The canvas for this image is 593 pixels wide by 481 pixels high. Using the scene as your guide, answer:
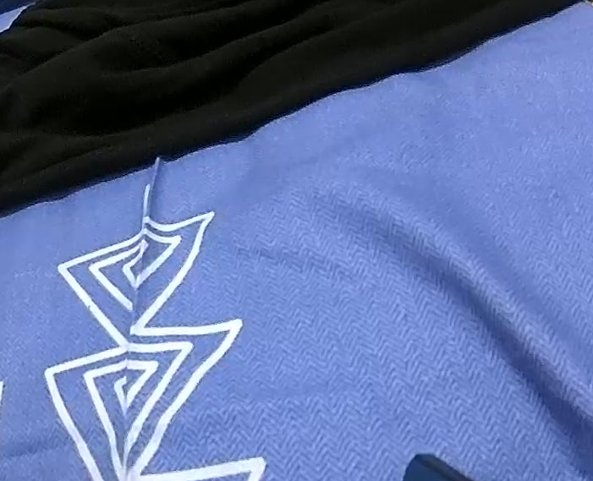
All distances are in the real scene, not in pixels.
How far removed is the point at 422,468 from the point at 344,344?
0.274ft

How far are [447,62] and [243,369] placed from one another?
7.32 inches

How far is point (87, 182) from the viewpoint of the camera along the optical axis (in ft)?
1.037

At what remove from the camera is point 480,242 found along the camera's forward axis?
215 mm

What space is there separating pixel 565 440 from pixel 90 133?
27.6 centimetres

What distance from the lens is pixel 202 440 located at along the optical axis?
194mm

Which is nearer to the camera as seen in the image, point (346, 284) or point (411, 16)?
point (346, 284)

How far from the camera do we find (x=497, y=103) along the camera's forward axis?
26.9 cm

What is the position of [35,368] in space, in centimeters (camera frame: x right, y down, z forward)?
(-10.6, 5.2, 23.8)

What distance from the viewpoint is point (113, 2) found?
1.271ft

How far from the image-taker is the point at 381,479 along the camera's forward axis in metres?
0.171

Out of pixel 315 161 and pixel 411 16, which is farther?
pixel 411 16

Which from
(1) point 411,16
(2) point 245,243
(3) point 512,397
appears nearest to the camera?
(3) point 512,397

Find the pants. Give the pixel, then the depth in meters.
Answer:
(278, 23), 0.350 meters

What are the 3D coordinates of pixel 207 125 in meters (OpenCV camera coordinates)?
(-0.043, -0.057, 0.305)

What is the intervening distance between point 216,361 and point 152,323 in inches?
1.42

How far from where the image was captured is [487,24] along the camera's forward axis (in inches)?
12.00

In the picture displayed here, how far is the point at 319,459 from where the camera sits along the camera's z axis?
180 millimetres
